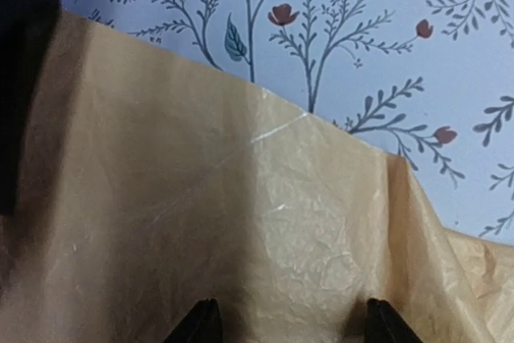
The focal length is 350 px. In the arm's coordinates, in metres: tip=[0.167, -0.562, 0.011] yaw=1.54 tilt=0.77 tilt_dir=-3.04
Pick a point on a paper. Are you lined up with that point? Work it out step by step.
Paper: pixel (179, 186)
Spot straight below the gripper: (293, 316)
Offset right in the picture ≈ -0.039 m
Offset up in the picture ≈ 0.041 m
Picture right, in the arm's axes = (cos(yaw), sin(yaw)) = (cos(1.54), sin(1.54)) = (0.031, 1.000)
Picture up, in the arm's axes = (-sin(yaw), cos(yaw)) = (-1.000, 0.031)
Move = offset right × picture right + offset up × picture up = -0.039 × (0.031, 1.000) + 0.041 × (-1.000, 0.031) = (-0.042, -0.038) m
Target = tip + move = (0.167, -0.562) + (-0.042, -0.038) = (0.125, -0.600) m
Distance to move = √((-0.042)² + (-0.038)²) = 0.057 m
Lined up (within 0.02 m)? 0.057 ≥ 0.02, so no
